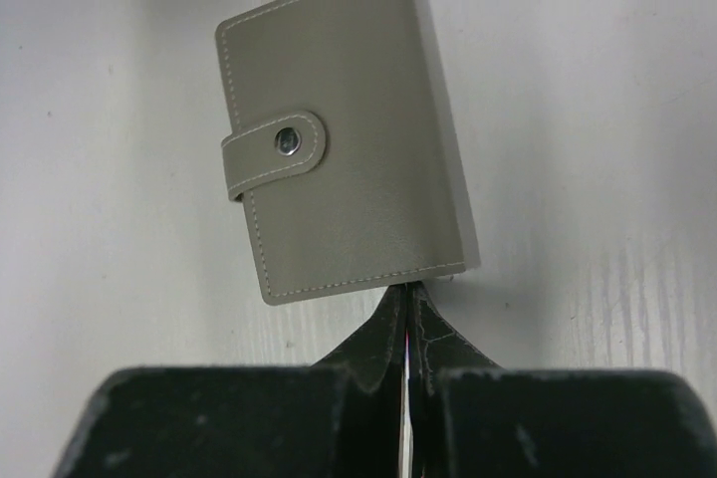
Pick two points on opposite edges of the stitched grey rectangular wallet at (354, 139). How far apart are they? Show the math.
Real span ≈ 7.3 cm
Edges: (224, 161), (438, 125)
Span in pixels = √((438 − 224)² + (161 − 125)²) = 217 px
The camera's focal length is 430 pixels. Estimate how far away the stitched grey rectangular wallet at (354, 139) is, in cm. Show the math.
Distance = focal length × real span / span in pixels = 430 × 7.3 / 217 = 14.5 cm
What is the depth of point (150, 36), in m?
0.19
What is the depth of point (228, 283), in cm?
17.8
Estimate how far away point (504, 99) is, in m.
0.14
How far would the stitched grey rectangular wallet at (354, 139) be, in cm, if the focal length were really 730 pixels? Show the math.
Distance = focal length × real span / span in pixels = 730 × 7.3 / 217 = 24.6 cm
